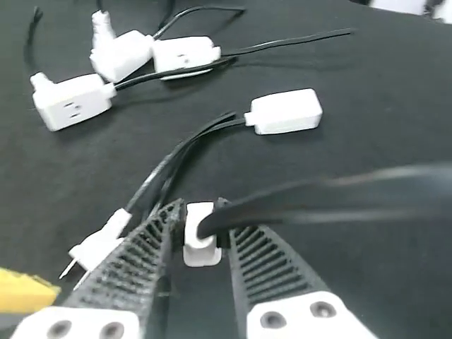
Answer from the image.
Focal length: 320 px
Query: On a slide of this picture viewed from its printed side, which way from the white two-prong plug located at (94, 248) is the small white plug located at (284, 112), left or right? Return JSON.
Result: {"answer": "right"}
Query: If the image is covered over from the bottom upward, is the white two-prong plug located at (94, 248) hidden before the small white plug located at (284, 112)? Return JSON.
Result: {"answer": "yes"}
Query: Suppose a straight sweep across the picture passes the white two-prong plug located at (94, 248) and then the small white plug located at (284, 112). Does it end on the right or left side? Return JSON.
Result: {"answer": "right"}
